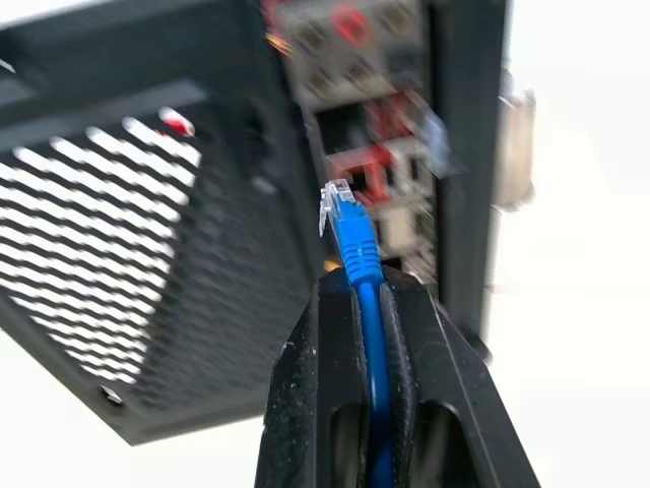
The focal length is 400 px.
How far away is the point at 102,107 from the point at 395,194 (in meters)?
0.092

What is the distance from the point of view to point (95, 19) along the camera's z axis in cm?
9.5

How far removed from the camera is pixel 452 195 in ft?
0.464

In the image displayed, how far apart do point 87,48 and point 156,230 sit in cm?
5.6

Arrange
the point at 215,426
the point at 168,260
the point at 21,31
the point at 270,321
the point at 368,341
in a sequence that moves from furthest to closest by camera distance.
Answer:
1. the point at 215,426
2. the point at 270,321
3. the point at 168,260
4. the point at 21,31
5. the point at 368,341

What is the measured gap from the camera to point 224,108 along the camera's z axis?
4.40 inches

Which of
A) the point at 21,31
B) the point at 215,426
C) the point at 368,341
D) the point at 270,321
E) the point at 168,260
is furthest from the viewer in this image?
the point at 215,426

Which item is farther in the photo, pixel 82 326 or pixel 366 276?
pixel 82 326

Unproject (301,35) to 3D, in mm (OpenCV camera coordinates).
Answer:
(-5, -55, 106)

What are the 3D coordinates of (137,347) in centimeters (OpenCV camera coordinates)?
(-7.4, 4.2, 16.2)

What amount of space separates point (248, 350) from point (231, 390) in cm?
3.0

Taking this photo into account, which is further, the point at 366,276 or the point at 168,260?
the point at 168,260

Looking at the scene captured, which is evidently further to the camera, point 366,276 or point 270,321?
point 270,321

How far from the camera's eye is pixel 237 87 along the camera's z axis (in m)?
0.109

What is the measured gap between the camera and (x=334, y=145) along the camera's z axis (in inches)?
4.90

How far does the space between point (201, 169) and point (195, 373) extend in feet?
0.327

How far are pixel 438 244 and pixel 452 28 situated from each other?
0.076 m

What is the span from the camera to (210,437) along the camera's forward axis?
0.199 m

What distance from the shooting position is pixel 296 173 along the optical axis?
0.417 feet

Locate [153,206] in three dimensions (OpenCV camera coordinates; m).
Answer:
(-0.052, -0.011, 0.126)

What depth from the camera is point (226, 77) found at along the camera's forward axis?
0.107 m

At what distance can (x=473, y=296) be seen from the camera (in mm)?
174
